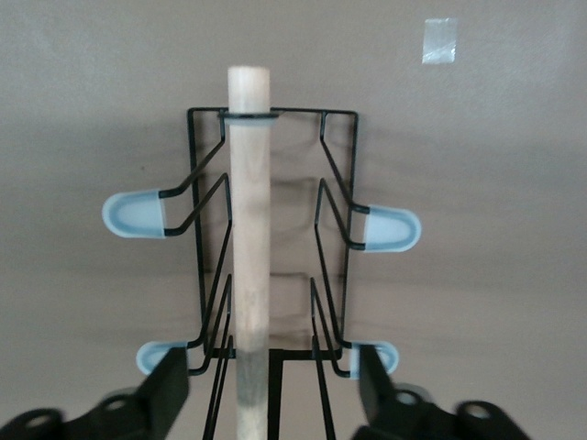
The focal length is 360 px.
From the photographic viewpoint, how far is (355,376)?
0.176m

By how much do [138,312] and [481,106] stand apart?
0.345 m

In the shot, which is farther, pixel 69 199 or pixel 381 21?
pixel 69 199

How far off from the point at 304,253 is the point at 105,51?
22.1cm

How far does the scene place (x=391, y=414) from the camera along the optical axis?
0.102 metres

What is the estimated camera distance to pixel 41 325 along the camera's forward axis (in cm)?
33.6

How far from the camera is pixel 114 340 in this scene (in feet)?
1.121

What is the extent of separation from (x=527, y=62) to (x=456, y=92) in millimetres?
56

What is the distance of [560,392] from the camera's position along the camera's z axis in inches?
14.35

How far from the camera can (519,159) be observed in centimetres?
29.0

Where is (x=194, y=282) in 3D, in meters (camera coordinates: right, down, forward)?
(-0.092, 0.054, 0.323)

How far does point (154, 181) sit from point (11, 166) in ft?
0.384

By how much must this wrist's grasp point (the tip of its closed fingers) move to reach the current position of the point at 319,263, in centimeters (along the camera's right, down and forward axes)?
(3.1, -2.7, 15.4)

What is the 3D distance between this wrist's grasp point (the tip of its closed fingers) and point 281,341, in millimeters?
186

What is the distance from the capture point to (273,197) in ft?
0.980

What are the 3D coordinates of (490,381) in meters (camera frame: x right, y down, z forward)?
(0.198, 0.161, 0.360)

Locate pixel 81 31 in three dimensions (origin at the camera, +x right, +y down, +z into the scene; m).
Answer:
(-0.158, -0.141, 0.259)

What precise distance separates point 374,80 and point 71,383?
405 mm

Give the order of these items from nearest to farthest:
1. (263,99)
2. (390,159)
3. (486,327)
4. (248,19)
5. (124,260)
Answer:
(263,99)
(248,19)
(390,159)
(124,260)
(486,327)

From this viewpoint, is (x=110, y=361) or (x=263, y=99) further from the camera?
(x=110, y=361)

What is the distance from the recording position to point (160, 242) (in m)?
0.311

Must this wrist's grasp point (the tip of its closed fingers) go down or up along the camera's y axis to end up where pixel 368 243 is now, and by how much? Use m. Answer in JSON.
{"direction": "up", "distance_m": 0.054}

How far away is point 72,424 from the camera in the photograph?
0.351 feet

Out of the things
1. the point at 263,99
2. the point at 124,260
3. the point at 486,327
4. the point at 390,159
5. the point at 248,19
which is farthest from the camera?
the point at 486,327

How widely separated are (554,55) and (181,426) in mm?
480

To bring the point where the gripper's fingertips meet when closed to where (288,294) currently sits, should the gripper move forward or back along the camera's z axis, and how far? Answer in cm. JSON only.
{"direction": "forward", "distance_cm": 16.3}

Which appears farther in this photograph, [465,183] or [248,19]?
[465,183]
